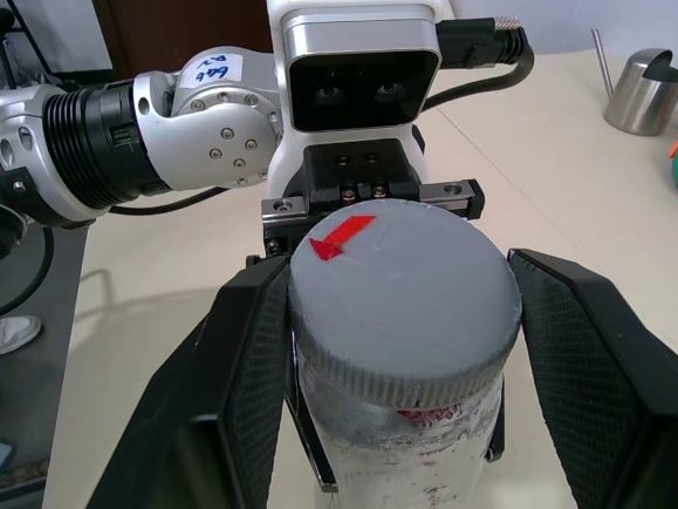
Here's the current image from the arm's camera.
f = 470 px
Estimate the grey lid's real width, not how big it looks in the image.
A: 4.5 centimetres B: 2.9 centimetres
A: 4.5 centimetres
